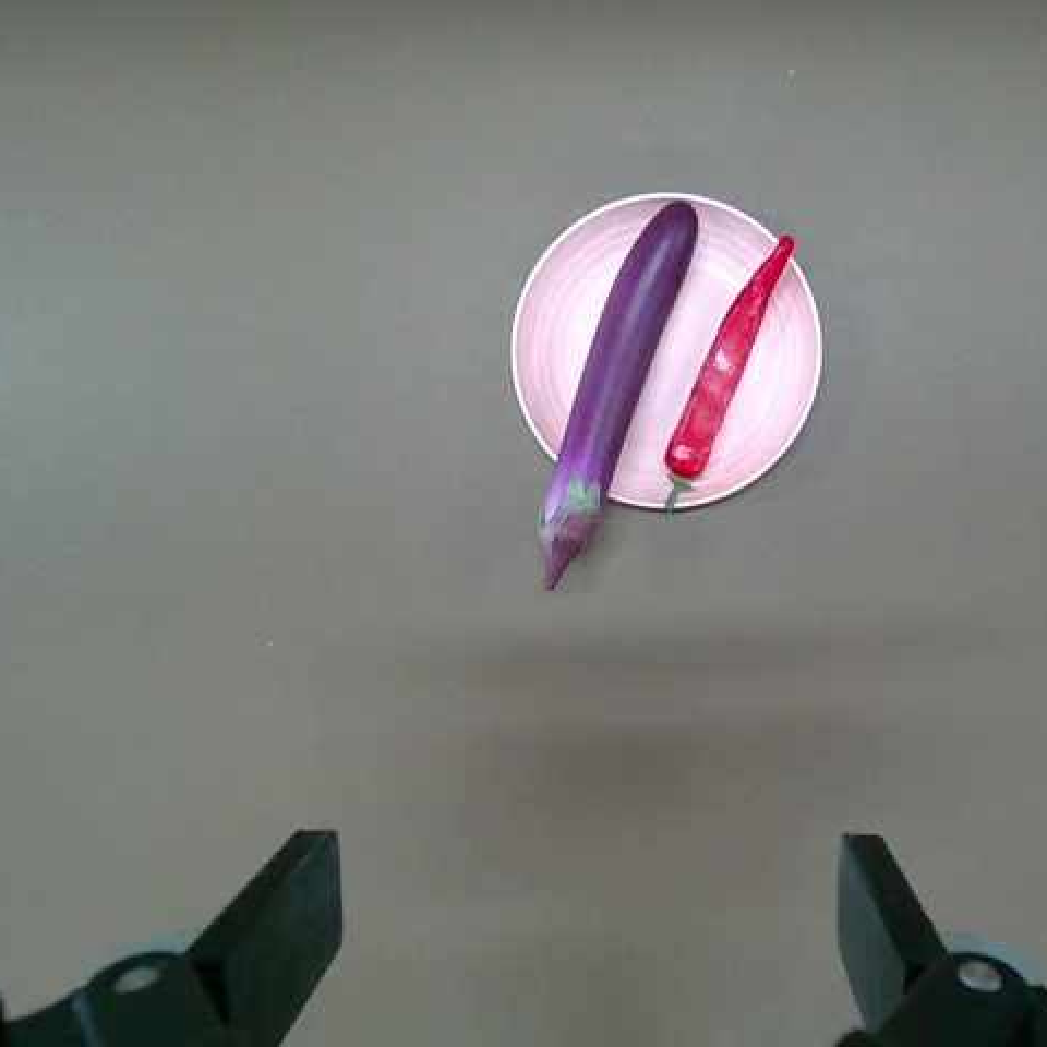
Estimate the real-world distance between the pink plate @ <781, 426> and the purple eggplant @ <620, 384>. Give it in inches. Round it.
4
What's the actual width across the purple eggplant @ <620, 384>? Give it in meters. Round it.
0.04
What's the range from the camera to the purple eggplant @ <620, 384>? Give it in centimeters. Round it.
51
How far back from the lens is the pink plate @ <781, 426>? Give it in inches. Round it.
21
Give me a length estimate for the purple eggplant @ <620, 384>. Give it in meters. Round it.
0.24
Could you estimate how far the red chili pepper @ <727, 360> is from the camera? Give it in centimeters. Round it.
52
